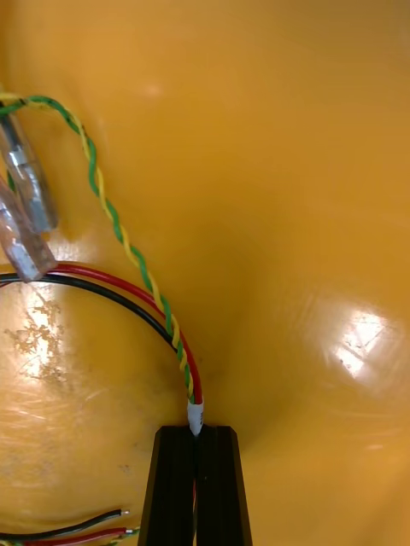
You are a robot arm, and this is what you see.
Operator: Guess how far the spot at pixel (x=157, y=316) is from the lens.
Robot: Around 83 millimeters
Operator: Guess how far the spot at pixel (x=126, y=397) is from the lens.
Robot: Around 92 millimeters
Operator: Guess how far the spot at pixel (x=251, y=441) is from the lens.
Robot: Around 101 millimeters
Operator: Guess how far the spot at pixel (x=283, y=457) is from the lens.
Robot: Around 104 millimeters
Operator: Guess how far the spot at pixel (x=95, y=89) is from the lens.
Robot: Around 63 millimeters
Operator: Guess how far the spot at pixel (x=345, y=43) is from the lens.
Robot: Around 62 millimeters
